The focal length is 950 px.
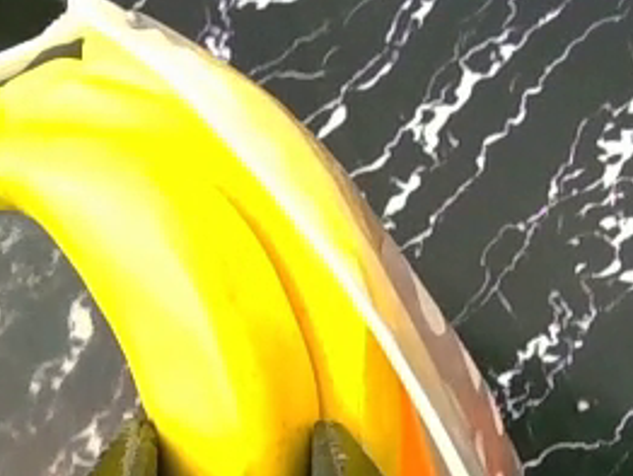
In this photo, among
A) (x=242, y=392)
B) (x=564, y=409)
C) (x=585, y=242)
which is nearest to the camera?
(x=242, y=392)

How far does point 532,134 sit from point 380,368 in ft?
1.35

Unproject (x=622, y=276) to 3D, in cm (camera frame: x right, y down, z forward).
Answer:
(14.8, 2.0, 47.1)

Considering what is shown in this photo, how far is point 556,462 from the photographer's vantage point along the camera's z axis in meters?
0.42

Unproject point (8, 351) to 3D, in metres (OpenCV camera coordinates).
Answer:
(-0.173, 0.064, 0.516)

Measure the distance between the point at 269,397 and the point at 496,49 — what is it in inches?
18.85

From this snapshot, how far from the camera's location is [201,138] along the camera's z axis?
0.471 ft

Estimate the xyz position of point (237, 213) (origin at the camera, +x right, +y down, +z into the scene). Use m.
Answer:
(-0.012, -0.003, 0.141)

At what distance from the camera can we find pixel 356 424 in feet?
0.46

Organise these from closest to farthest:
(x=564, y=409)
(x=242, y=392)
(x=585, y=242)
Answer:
(x=242, y=392) → (x=564, y=409) → (x=585, y=242)

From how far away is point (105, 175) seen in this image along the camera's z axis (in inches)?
5.44

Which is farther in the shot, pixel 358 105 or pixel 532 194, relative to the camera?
pixel 358 105

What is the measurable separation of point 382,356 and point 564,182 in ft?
1.27

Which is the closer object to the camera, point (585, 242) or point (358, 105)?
point (585, 242)

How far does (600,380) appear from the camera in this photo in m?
0.44

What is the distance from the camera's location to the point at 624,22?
1.870ft

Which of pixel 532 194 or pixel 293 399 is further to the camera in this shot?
pixel 532 194

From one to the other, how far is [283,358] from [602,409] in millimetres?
331

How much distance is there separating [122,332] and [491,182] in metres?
0.41

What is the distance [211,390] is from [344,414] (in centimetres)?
2.3

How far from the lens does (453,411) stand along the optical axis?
0.15 m

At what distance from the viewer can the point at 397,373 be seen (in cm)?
14.5

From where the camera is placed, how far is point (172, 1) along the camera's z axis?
2.188 ft
